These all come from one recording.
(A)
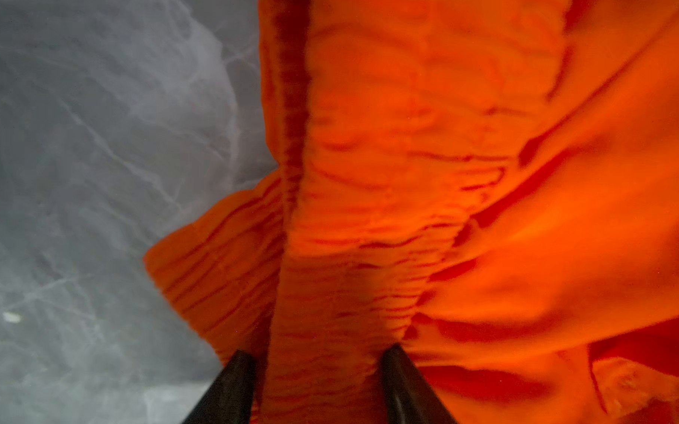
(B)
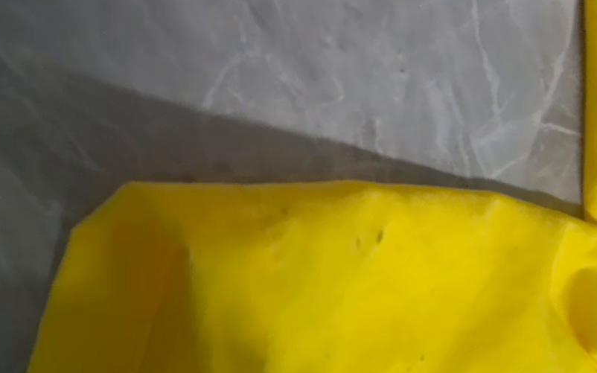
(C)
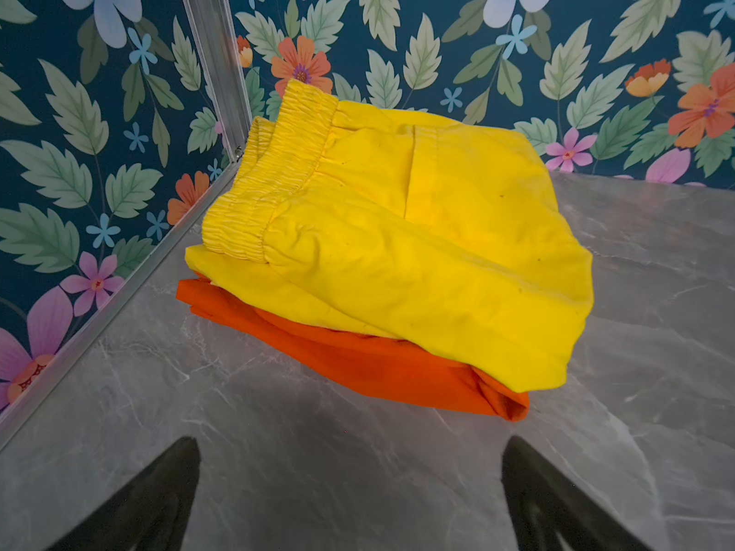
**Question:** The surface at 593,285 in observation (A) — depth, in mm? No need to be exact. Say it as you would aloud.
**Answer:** one hundred two millimetres

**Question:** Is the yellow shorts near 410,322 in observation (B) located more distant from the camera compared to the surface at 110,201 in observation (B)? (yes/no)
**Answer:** yes

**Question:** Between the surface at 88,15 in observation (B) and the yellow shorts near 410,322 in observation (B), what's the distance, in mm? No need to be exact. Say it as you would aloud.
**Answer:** one hundred seven millimetres

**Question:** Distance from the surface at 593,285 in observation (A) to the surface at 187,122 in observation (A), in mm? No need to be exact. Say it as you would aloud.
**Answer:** one hundred fifty-eight millimetres

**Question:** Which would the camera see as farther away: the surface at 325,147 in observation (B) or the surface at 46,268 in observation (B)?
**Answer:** the surface at 325,147 in observation (B)

